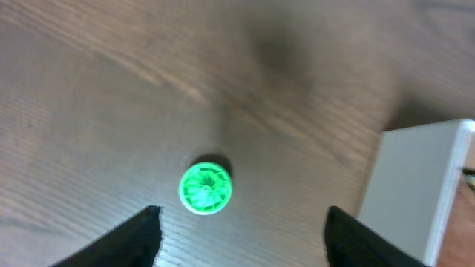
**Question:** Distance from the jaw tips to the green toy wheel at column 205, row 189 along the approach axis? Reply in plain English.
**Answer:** Looking down the gripper's axis, the fingertips are behind the green toy wheel at column 205, row 189 by 12.0 cm.

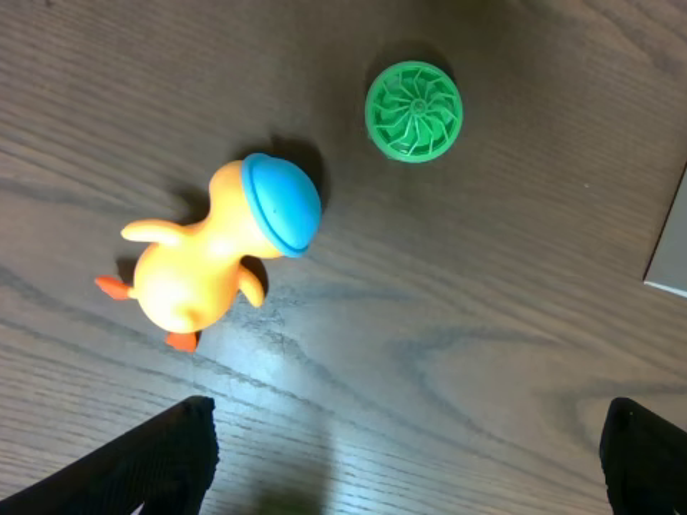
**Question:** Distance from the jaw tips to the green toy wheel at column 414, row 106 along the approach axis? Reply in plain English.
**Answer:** Looking down the gripper's axis, the fingertips are behind the green toy wheel at column 414, row 106 by 17.8 cm.

